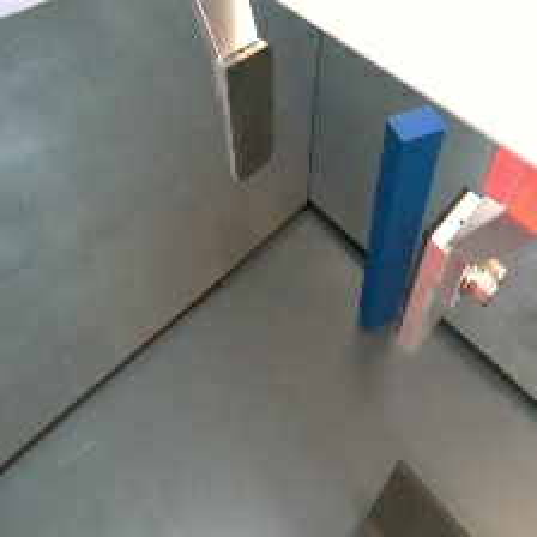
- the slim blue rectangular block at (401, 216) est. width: 3.6 cm
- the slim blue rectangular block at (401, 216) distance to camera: 26.4 cm
